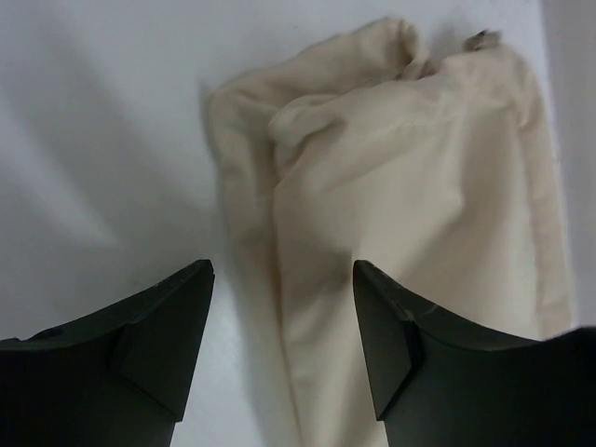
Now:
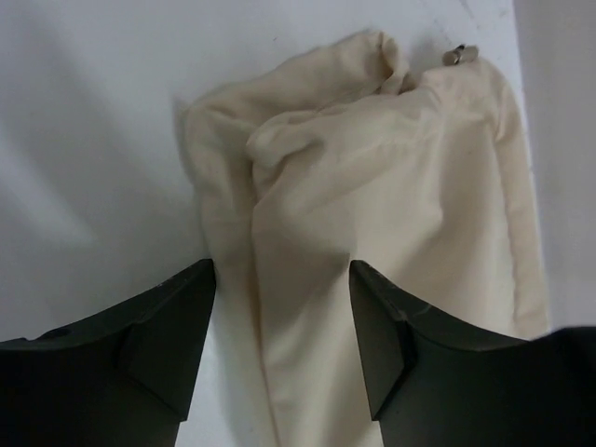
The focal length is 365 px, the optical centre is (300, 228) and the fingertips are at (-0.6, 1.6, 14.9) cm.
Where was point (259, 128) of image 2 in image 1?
[280, 110]
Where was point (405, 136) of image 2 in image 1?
[424, 117]
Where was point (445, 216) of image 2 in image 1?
[465, 201]
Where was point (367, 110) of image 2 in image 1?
[386, 91]
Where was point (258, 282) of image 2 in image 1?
[278, 264]
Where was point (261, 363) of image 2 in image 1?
[281, 342]
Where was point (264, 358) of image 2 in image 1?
[285, 336]
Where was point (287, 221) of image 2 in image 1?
[307, 200]
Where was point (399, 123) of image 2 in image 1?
[419, 104]
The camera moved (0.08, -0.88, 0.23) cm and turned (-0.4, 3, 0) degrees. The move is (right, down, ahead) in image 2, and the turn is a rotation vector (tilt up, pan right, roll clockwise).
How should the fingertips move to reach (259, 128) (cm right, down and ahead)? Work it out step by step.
In image 1: (280, 110)
Lens distortion: small
Corrected for the turn = (280, 110) rotated by (0.4, -3, 0) degrees = (261, 107)
Disparity in y = 107 - 128 = -21 px
Pixels from centre = 107 - 228 = -121 px
Depth = (focal length · move down - pixels from centre · move ahead) / disparity = (365 · (-0.88) - (-121) · 0.23) / (-21) = (-321.2 - (-27.83)) / (-21) = -293.37 / (-21) = 14.0 cm
Right of the camera = (x - centre x) · depth / focal length = (259 - 300) · 14.0 / 365 = -1.6 cm
Down from the camera = (y - centre y) · depth / focal length = (128 - 228) · 14.0 / 365 = -3.8 cm
Offset = (right, down, depth) - fingertips = (-1.6, -3.8, 14.0) - (-0.6, 1.6, 14.9) = (-1.0, -5.4, -0.9) cm
Would the fingertips close on that exact spot? no
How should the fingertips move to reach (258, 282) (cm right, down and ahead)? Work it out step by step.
In image 1: (278, 264)
Lens distortion: small
Corrected for the turn = (278, 264) rotated by (0.4, -3, 0) degrees = (259, 262)
Disparity in y = 262 - 282 = -20 px
Pixels from centre = 262 - 228 = 34 px
Depth = (focal length · move down - pixels from centre · move ahead) / disparity = (365 · (-0.88) - 34 · 0.23) / (-20) = (-321.2 - 7.82) / (-20) = -329.02 / (-20) = 16.5 cm
Right of the camera = (x - centre x) · depth / focal length = (258 - 300) · 16.5 / 365 = -1.9 cm
Down from the camera = (y - centre y) · depth / focal length = (282 - 228) · 16.5 / 365 = 2.4 cm
Offset = (right, down, depth) - fingertips = (-1.9, 2.4, 16.5) - (-0.6, 1.6, 14.9) = (-1.3, 0.8, 1.6) cm
Would the fingertips close on that exact spot? maybe
